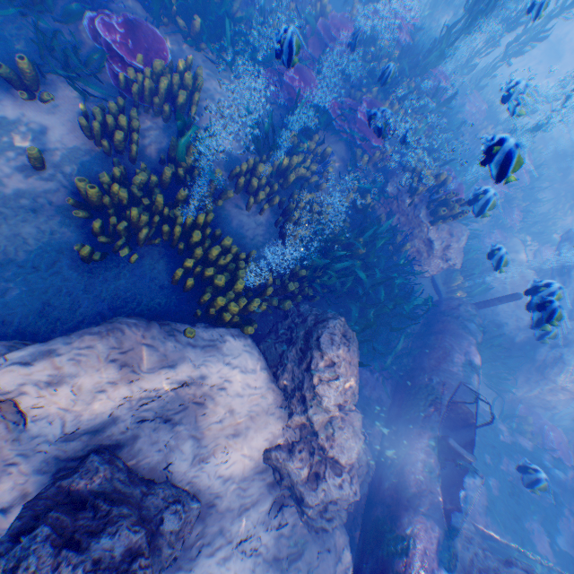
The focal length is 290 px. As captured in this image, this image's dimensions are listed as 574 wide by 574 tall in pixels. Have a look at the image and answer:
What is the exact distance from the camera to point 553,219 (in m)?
13.1

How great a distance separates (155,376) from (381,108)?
7.03 m

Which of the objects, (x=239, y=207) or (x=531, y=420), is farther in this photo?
(x=531, y=420)

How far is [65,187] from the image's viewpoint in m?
4.41

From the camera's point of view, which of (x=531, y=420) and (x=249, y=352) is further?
(x=531, y=420)

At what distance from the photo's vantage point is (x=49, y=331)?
384cm

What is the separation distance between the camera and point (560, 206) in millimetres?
13883

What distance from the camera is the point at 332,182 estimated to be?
7375 millimetres

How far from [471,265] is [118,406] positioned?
1154 cm

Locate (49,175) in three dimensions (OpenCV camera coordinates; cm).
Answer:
(-360, -169, 435)

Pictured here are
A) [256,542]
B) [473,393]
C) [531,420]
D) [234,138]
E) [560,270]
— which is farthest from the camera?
[560,270]

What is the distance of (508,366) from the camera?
28.2ft

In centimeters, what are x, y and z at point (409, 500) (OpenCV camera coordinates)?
(174, 304, 408)

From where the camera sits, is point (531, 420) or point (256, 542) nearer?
point (256, 542)

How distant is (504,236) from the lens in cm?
1223

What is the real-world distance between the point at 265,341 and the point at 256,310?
56 centimetres

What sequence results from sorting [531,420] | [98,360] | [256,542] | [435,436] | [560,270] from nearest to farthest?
[98,360]
[256,542]
[435,436]
[531,420]
[560,270]

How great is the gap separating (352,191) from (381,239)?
149cm

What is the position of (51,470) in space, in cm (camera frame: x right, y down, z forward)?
(-256, 199, 312)

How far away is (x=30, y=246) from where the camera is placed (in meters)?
3.99

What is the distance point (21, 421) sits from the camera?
3043 millimetres

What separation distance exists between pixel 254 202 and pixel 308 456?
15.3 feet

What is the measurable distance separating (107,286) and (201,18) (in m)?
6.37
